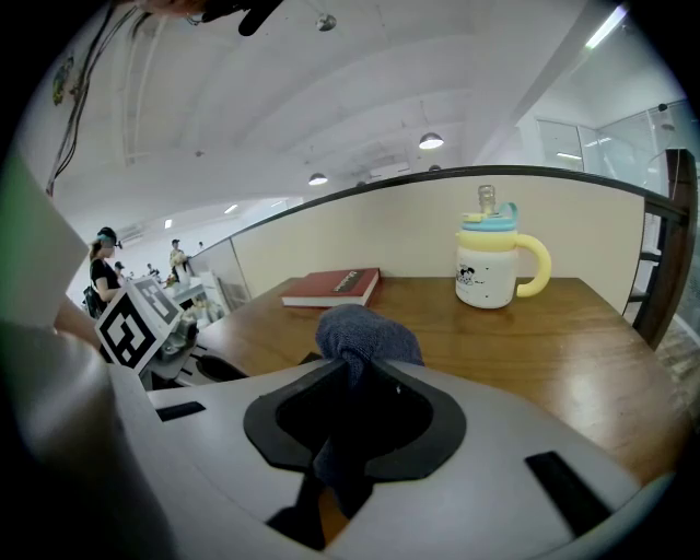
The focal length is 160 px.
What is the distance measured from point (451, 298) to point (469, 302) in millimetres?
49

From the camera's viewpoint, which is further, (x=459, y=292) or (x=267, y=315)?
(x=267, y=315)

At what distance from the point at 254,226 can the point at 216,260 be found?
0.750m

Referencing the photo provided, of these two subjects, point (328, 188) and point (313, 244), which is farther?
point (328, 188)

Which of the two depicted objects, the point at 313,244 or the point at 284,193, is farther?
the point at 284,193

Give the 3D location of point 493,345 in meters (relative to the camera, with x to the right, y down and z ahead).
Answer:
(0.196, 0.098, 0.190)

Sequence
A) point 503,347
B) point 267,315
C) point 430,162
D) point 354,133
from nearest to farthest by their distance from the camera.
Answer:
point 503,347 < point 267,315 < point 354,133 < point 430,162

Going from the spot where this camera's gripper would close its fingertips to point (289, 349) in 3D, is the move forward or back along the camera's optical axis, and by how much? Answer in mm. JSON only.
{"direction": "forward", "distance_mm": 165}

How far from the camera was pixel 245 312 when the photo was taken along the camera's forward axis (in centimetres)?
44.6

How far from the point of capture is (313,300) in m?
0.395

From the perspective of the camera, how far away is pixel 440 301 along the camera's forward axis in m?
0.327

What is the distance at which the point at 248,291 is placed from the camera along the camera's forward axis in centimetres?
95.3

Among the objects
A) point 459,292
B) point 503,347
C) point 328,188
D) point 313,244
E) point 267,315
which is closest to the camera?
point 503,347

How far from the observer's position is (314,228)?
1.786 ft

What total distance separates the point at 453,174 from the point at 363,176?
5.892 meters

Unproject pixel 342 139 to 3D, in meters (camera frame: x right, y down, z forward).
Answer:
(-0.440, -3.783, 3.704)

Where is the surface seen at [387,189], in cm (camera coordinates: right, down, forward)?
(7.6, -23.4, 40.2)

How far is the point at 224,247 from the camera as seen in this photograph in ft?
3.018

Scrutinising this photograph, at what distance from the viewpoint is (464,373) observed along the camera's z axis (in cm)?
16.7

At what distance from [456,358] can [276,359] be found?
0.930 feet

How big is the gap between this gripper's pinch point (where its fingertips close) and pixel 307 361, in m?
0.150

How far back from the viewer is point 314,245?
0.573 metres

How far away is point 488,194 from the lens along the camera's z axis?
8.69 inches

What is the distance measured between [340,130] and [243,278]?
174.87 inches

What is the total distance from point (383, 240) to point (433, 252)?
0.142m

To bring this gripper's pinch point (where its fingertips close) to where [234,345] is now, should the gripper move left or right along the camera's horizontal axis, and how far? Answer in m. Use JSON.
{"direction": "left", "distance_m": 0.267}

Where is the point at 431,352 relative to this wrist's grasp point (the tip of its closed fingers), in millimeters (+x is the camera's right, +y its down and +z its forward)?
(110, 54, 106)
